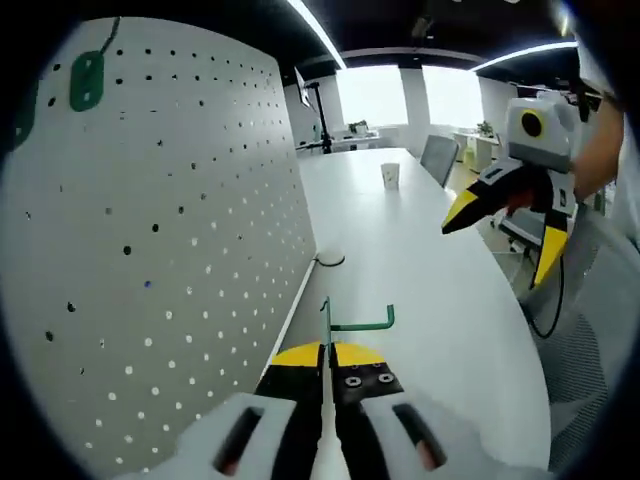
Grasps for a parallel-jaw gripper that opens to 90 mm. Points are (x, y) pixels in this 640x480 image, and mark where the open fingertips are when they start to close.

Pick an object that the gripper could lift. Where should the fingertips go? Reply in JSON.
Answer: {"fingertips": [[339, 352], [399, 328]]}

